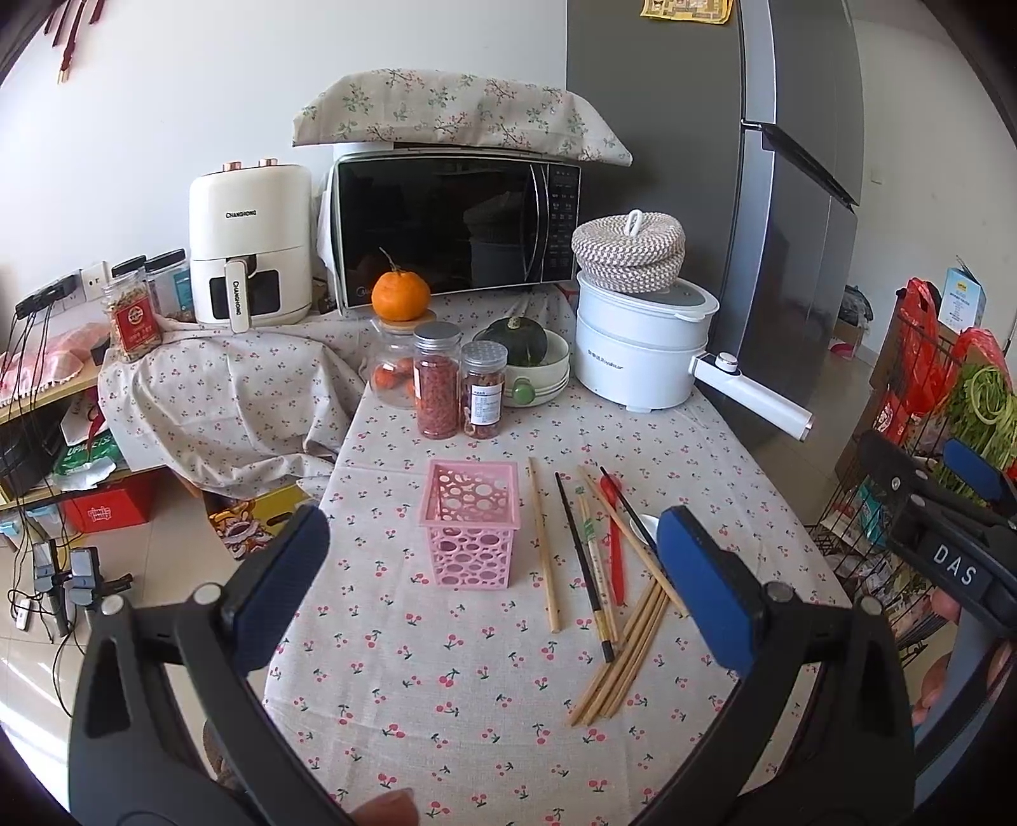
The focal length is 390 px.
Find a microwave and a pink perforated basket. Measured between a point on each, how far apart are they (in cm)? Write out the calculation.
Microwave: at (471, 219), depth ≈ 61.7 cm
Pink perforated basket: at (471, 500), depth ≈ 35.8 cm
Gap in the image plane ≈ 40.1 cm
Depth gap = 61.7 − 35.8 = 25.9 cm
Distance = √(gap in the image plane² + depth gap²) = √(40.1² + 25.9²) = 47.7 cm
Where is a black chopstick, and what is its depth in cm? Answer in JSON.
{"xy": [584, 563], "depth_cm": 35.2}
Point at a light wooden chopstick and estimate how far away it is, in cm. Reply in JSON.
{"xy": [538, 509], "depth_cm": 41.6}
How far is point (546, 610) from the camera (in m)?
0.314
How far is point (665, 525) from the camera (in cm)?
10.4
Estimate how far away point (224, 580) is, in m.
0.586
